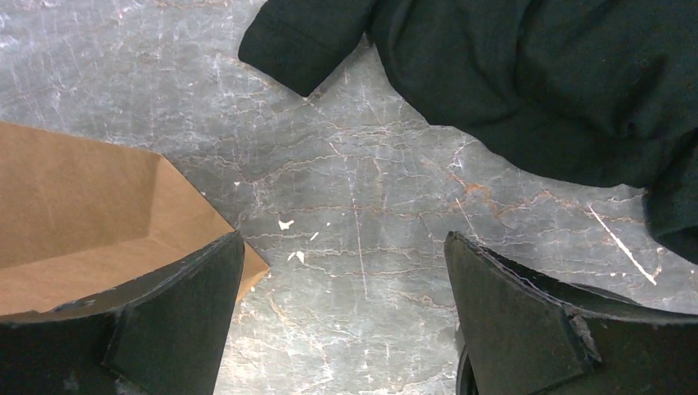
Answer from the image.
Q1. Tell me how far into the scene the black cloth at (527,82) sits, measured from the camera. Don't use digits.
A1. two hundred nine millimetres

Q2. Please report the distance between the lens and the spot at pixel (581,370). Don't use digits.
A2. sixty-three millimetres

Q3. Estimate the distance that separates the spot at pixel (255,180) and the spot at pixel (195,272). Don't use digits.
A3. one hundred sixty-two millimetres

